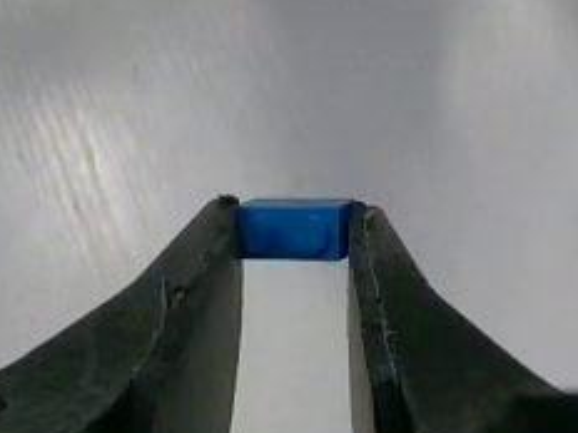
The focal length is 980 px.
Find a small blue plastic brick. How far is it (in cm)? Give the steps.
Position in the image: (300, 230)
Edges: (237, 231), (347, 231)
Span in the image = 347 − 237 = 110 px
Physical span ≈ 1.5 cm
Depth = focal length × physical span / span in the image = 980 × 1.5 / 110 = 13.4 cm
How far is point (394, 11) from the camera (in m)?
0.38
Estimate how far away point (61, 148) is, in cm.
38.3
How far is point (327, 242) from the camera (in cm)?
12.5
